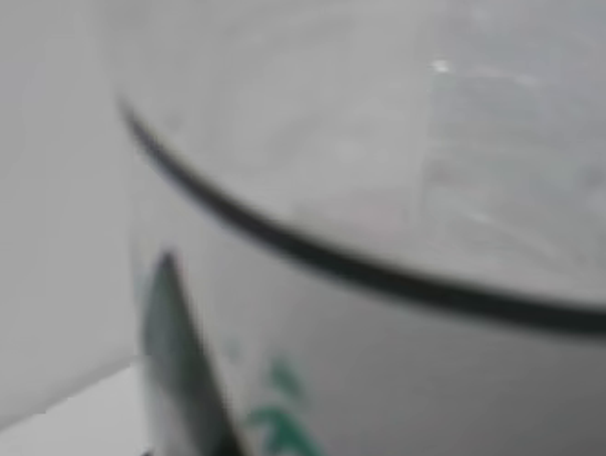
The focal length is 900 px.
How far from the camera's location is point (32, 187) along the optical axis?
1.092 feet

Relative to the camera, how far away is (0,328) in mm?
350

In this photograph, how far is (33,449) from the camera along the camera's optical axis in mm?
357

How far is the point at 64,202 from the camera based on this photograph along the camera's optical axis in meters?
0.339

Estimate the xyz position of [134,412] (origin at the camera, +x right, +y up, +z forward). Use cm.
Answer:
(-6.4, -7.1, 35.4)

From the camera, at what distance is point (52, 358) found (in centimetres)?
36.3

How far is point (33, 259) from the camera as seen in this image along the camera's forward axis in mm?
344

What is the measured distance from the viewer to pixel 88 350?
1.203 feet

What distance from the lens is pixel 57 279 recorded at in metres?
0.350

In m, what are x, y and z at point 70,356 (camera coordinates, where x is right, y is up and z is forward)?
(-0.090, -0.050, 0.365)

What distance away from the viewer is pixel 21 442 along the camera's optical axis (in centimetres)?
36.3
